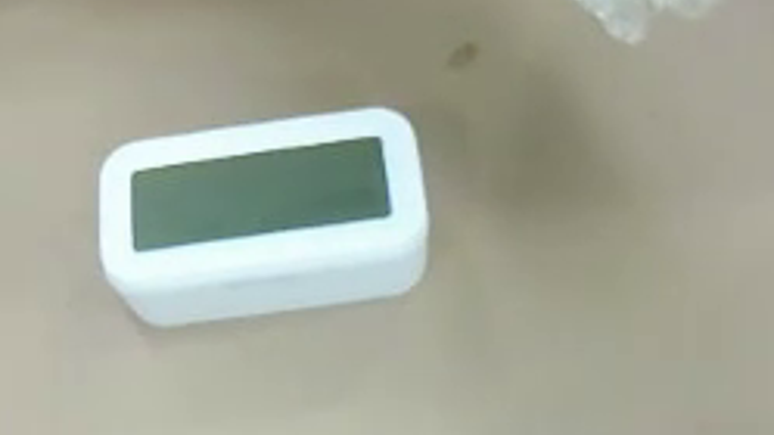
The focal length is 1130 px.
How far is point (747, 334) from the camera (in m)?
0.414
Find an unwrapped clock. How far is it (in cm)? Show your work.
Pixel: (262, 219)
Edges: (99, 243), (425, 196)
Apparent span = √((425 - 99)² + (243 - 196)²) = 329 px
Physical span ≈ 12.5 cm
Distance = focal length × physical span / apparent span = 1130 × 12.5 / 329 = 42.9 cm
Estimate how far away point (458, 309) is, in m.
0.435
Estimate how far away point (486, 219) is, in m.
0.449
